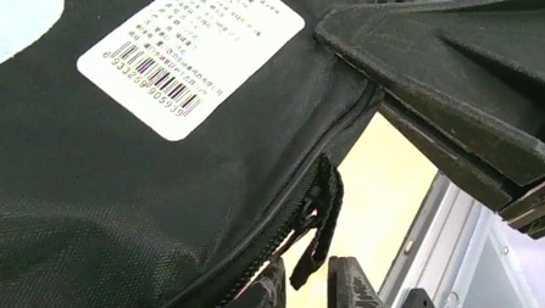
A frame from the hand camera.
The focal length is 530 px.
At what distance from the camera does the spot at pixel 438,77 appear?
(A) 10.0 inches (B) 5.9 inches
Answer:
B
At what distance from the camera does the spot at pixel 428,244 appear?
(A) 5.2 inches (B) 2.7 inches (C) 10.0 inches (D) 19.1 inches
Answer:
D
At what distance from the camera does the spot at pixel 349,115 appear?
(A) 10.7 inches (B) 6.2 inches
Answer:
B
